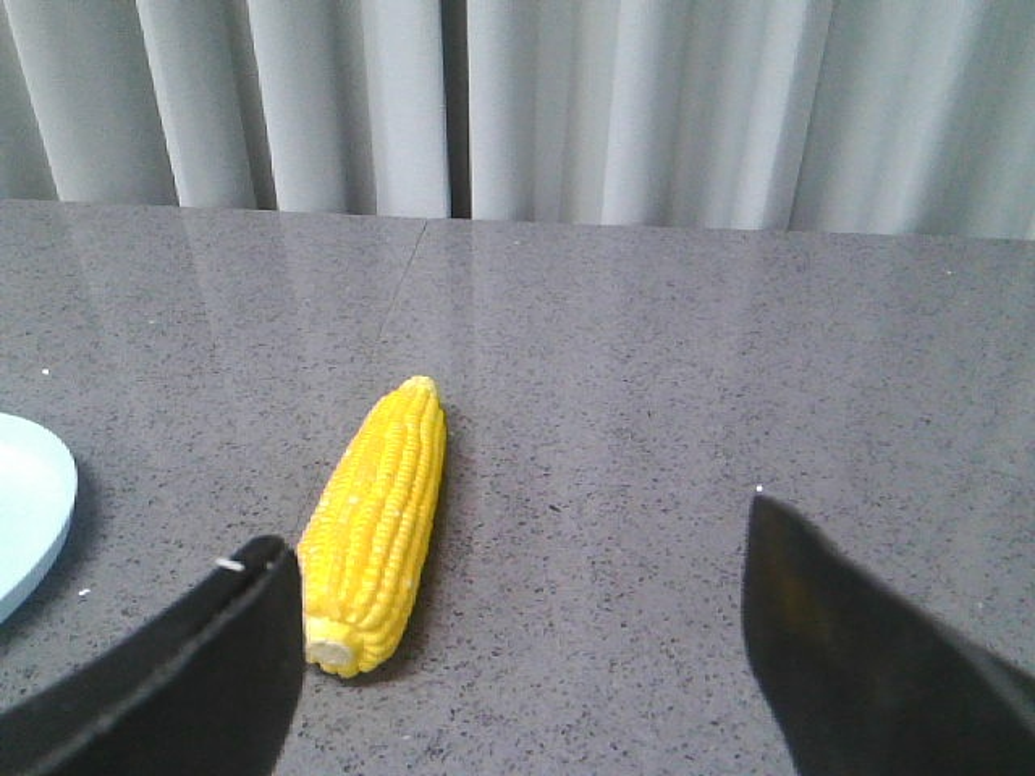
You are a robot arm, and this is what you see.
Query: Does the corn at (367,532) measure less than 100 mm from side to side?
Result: yes
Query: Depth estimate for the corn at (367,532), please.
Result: Roughly 0.316 m from the viewpoint.
